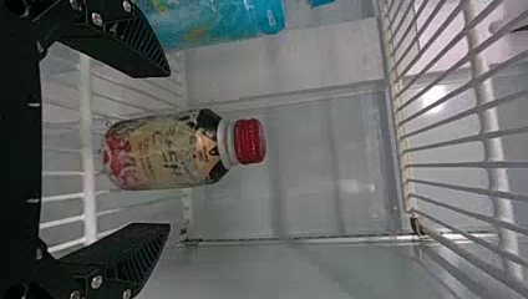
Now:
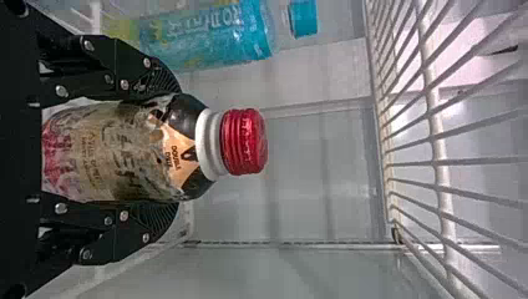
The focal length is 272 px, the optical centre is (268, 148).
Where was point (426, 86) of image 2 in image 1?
[471, 51]
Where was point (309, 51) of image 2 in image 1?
[315, 33]
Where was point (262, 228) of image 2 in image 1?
[267, 224]
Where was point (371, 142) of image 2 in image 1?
[383, 129]
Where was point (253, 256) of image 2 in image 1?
[262, 253]
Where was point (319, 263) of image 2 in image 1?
[337, 258]
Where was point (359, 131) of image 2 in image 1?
[370, 117]
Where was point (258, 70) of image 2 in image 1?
[260, 53]
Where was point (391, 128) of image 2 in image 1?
[407, 112]
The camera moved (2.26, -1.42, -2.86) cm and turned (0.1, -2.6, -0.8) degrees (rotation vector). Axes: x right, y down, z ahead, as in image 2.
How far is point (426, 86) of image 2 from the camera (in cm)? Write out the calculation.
In image 1: (471, 51)
Lens distortion: small
With the camera's turn undone = (471, 51) rotated by (-0.1, 2.6, 0.8) degrees = (492, 51)
Disparity in x = 492 - 426 = 66 px
Pixels from centre = 492 - 268 = 224 px
Depth = (focal length * move right - pixels from centre * move ahead) / disparity = (272 * 2.26 - 224 * (-2.86)) / 66 = (614.72 - (-640.64)) / 66 = 1255.36 / 66 = 19.0 cm
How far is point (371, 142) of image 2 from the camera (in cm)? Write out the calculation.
In image 1: (383, 129)
Lens distortion: small
With the camera's turn undone = (383, 129) rotated by (-0.1, 2.6, 0.8) degrees = (398, 131)
Disparity in x = 398 - 371 = 27 px
Pixels from centre = 398 - 268 = 130 px
Depth = (focal length * move right - pixels from centre * move ahead) / disparity = (272 * 2.26 - 130 * (-2.86)) / 27 = (614.72 - (-371.8)) / 27 = 986.52 / 27 = 36.5 cm
